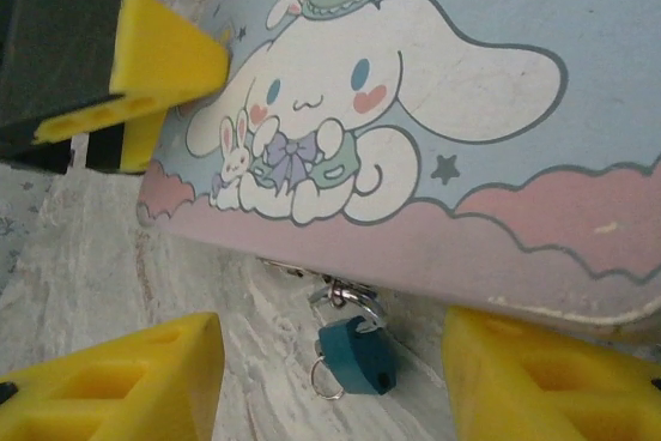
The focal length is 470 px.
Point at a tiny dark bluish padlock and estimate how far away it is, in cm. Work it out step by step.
Position in the image: (356, 355)
Endpoints: (348, 318), (355, 394)
Apparent size = √((355 - 348)² + (394 - 318)²) = 76 px
Real size ≈ 2.5 cm
Depth = focal length · real size / apparent size = 470 · 2.5 / 76 = 15.5 cm
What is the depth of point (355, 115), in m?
0.105
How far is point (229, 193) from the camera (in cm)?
13.1
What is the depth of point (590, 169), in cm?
6.5
